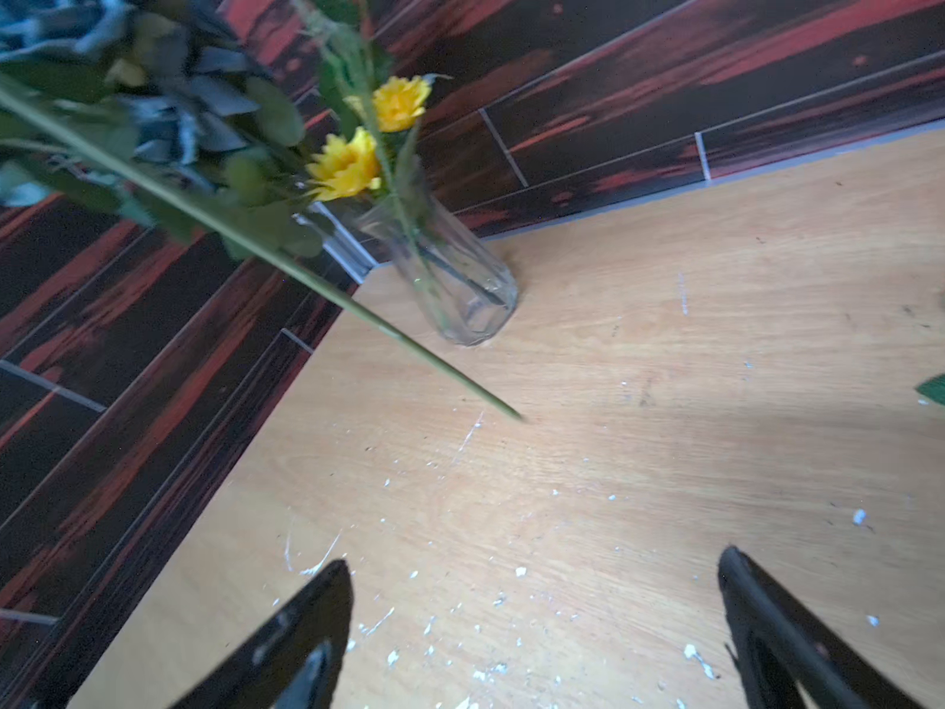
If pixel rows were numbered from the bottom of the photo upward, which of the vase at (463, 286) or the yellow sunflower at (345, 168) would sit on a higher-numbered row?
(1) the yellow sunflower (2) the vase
(1) the yellow sunflower
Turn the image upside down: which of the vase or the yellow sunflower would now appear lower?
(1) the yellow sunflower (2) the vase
(1) the yellow sunflower
